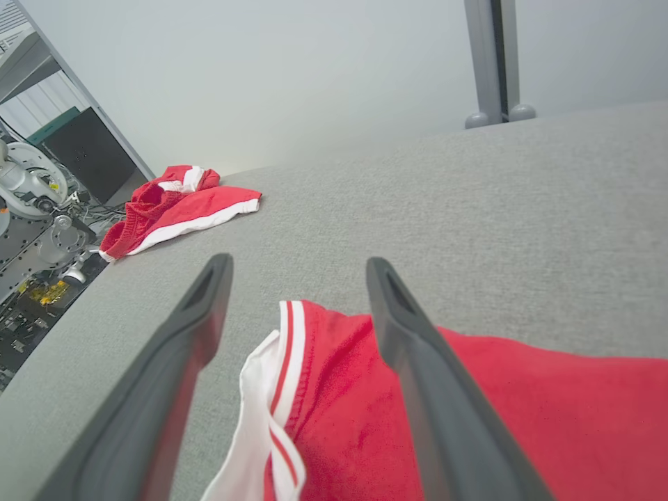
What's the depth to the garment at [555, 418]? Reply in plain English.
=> The depth is 13.9 cm.
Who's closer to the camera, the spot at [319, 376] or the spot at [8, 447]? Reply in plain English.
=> Looks like the spot at [319, 376].
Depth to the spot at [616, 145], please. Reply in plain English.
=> Roughly 27.0 cm from the viewpoint.
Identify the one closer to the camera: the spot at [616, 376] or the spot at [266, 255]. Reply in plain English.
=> That would be the spot at [616, 376].
